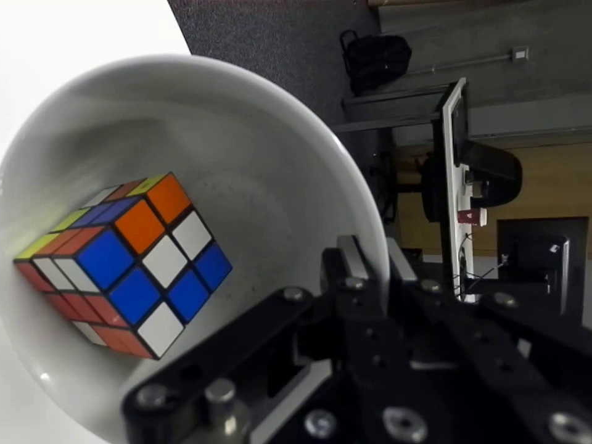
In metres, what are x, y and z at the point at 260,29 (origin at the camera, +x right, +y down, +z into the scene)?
(-0.161, -0.864, 1.890)

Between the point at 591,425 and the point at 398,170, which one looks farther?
the point at 398,170

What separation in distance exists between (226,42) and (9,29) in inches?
61.07

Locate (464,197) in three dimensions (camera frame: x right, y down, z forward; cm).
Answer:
(92.5, -13.4, 238.7)

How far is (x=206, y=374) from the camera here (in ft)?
0.297

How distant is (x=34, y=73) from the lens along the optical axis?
0.794ft

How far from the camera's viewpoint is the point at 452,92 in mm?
2130

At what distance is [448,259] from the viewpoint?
223.5 cm

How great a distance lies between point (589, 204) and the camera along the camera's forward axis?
3.256 meters

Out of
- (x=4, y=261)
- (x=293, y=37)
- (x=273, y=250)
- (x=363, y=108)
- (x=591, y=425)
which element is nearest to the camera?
(x=591, y=425)

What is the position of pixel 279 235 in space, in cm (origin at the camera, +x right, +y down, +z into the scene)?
(-0.8, 0.7, 20.7)

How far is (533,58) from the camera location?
10.055 feet

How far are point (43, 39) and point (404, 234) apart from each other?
3.811m

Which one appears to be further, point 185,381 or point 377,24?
point 377,24

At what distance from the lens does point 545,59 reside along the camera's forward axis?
303.6 cm

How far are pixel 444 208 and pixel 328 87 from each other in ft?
3.364

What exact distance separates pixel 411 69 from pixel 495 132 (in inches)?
31.87

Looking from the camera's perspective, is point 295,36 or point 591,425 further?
point 295,36

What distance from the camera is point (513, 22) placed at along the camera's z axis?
305.2 centimetres

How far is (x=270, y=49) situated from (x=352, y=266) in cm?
199.3

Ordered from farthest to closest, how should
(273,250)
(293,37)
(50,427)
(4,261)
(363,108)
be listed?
(363,108), (293,37), (50,427), (273,250), (4,261)

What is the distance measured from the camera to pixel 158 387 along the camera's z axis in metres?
0.086

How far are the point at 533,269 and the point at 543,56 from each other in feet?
5.513
